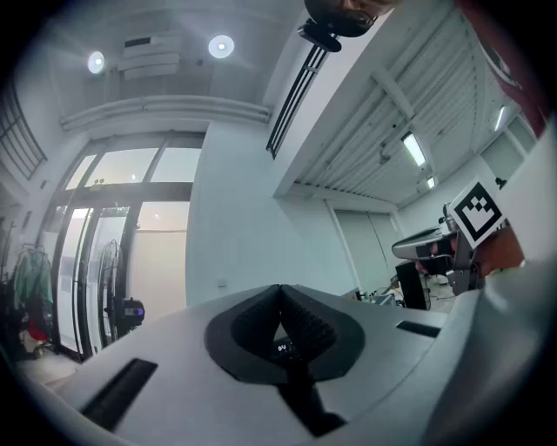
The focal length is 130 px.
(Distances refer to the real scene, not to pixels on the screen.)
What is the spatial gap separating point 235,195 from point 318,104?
5.209 feet

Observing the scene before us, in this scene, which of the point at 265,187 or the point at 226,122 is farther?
the point at 226,122

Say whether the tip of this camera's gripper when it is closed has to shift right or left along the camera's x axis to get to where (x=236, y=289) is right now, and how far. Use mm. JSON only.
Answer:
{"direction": "left", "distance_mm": 480}

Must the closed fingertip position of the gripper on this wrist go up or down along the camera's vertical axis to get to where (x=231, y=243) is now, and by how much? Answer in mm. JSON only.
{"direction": "down", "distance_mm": 212}

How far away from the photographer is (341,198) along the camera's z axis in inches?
115.63

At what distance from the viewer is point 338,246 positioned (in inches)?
91.07

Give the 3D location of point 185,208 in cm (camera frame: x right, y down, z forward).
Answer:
(-149.8, -21.6, 186.6)

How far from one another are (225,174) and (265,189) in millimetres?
698

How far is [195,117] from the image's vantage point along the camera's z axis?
96.67 inches

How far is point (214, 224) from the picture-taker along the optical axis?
1.580 meters

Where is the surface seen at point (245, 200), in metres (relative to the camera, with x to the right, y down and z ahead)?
(-0.493, -0.319, 1.929)

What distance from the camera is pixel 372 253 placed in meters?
2.981

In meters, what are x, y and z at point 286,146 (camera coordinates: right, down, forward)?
(0.113, -1.062, 1.708)

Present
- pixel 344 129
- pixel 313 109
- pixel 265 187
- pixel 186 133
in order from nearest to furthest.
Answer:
pixel 313 109
pixel 344 129
pixel 265 187
pixel 186 133

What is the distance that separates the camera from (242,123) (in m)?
3.031

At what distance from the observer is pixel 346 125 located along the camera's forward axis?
1477mm

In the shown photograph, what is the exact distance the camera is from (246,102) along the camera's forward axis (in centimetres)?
270.7

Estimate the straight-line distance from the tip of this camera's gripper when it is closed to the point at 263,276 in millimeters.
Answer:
1550

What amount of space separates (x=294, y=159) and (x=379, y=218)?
13.887ft

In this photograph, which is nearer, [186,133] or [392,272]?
[186,133]

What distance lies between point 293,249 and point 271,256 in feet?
1.220

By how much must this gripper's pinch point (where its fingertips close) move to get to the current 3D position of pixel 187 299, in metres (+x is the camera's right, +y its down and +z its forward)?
(-0.947, 0.744, 0.974)

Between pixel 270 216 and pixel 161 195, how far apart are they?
6.035 ft

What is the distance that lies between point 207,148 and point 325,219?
267.5 cm

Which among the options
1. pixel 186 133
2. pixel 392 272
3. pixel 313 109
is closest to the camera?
pixel 313 109

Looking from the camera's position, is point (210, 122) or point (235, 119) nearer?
point (210, 122)

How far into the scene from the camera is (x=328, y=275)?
6.251ft
